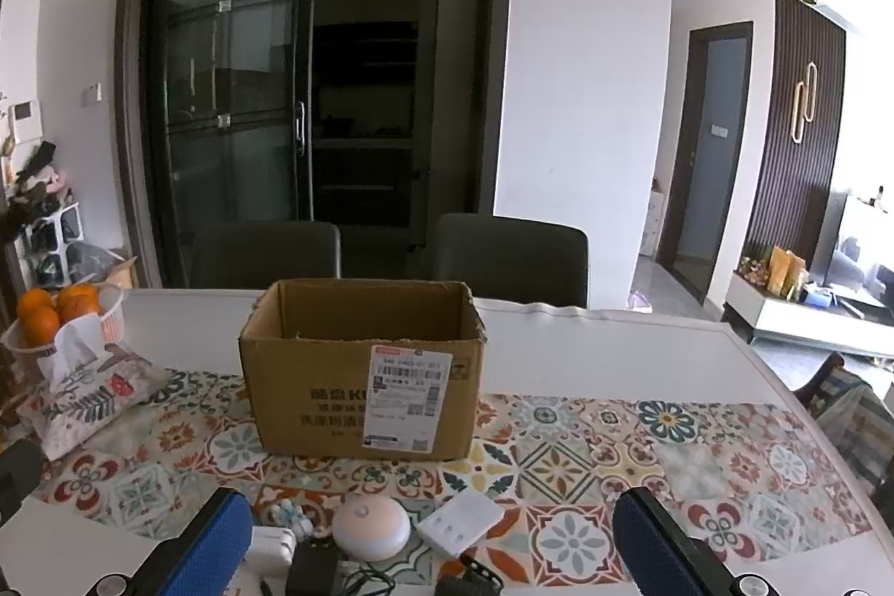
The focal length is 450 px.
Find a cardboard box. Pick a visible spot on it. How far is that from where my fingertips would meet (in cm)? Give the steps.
Where the fingertips would meet: at (435, 488), depth ≈ 12.9 cm
Cardboard box: at (350, 367), depth ≈ 42.1 cm
Forward = object depth - fingertip depth = 42.1 - 12.9 = 29.2 cm
Right of the fingertips ≈ -7.8 cm
Down from the fingertips ≈ -3.4 cm
Distance = √(forward² + right² + down²) = √(29.2² + (-7.8)² + (-3.4)²) = 30.4 cm
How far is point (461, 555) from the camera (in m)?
0.39
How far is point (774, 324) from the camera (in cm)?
211.9
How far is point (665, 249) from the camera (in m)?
3.52
